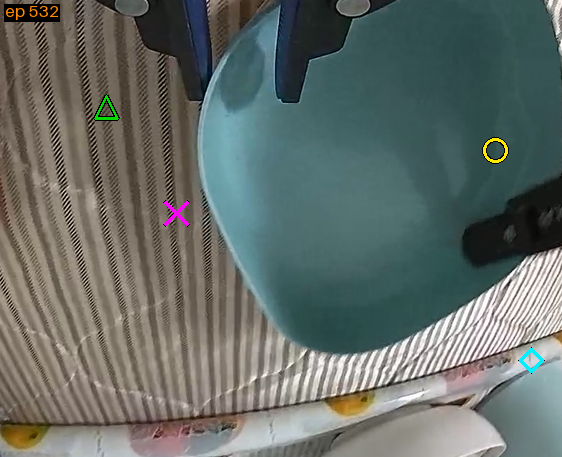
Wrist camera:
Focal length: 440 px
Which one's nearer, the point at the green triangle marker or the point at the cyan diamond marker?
Should be the point at the green triangle marker.

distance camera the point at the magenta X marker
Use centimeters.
19.5 cm from the camera.

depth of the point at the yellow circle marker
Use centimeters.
Maybe 17.2 cm.

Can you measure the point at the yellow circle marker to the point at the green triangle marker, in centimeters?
It comes to 16.5 cm.

